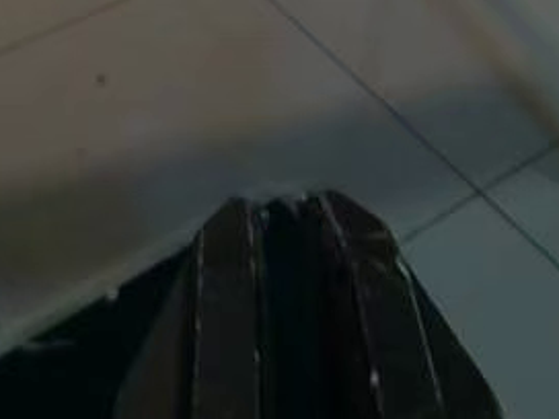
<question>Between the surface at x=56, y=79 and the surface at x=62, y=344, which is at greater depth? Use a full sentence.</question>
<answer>In this photo, of the surface at x=56, y=79 and the surface at x=62, y=344, the more distant one is the surface at x=56, y=79.</answer>
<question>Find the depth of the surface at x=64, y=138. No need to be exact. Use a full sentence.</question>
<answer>The camera is separated from the surface at x=64, y=138 by 998 millimetres.</answer>
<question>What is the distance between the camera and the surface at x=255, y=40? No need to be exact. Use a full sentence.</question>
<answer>The surface at x=255, y=40 sits 1106 millimetres from the camera.</answer>
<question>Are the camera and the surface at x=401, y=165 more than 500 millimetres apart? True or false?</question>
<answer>true</answer>
